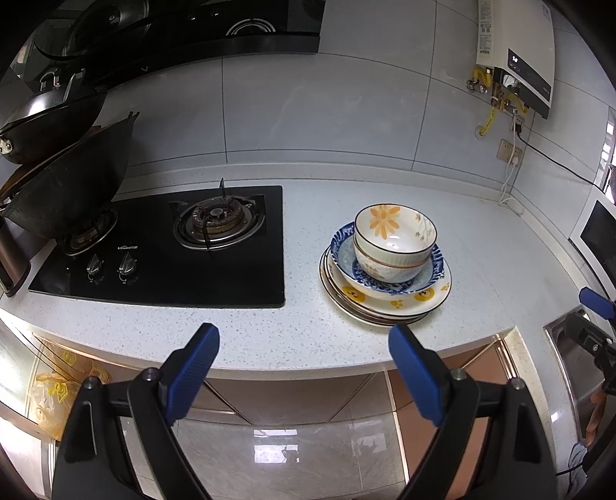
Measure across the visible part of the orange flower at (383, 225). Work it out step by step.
True span ≈ 5.3 cm
Opposite edges: (383, 239), (385, 204)
Span in the image = √((385 - 383)² + (239 - 204)²) = 35 px
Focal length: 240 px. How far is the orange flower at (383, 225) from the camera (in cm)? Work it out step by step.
Depth = focal length × true span / span in the image = 240 × 5.3 / 35 = 36.3 cm
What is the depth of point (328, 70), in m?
0.463
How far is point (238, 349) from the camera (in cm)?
27.8
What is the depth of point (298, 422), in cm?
72.0
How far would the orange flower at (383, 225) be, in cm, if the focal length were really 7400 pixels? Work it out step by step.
Depth = focal length × true span / span in the image = 7400 × 5.3 / 35 = 1120.6 cm
